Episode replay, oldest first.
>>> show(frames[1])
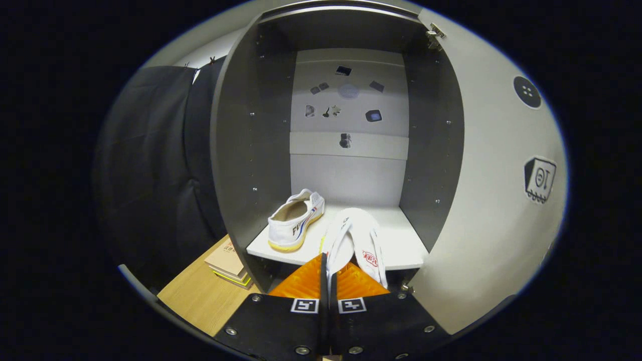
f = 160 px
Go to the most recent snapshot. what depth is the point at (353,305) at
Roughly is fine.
roughly 61 mm
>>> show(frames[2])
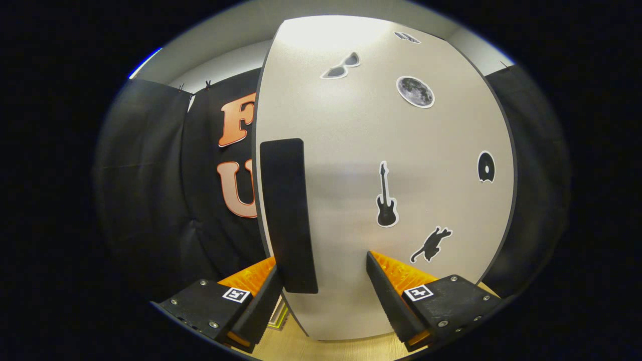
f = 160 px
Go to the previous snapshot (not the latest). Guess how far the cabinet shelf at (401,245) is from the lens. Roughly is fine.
roughly 280 mm
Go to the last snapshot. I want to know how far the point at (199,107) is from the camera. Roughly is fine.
roughly 527 mm
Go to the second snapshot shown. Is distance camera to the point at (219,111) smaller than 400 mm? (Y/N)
N
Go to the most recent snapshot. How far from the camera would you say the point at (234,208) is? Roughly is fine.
roughly 574 mm
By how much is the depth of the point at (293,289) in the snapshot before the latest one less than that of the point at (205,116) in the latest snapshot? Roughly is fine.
452 mm
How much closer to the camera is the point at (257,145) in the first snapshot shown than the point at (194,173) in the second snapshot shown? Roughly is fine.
250 mm
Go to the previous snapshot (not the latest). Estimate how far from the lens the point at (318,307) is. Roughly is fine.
roughly 60 mm
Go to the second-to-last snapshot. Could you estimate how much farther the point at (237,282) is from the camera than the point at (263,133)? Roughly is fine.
roughly 80 mm
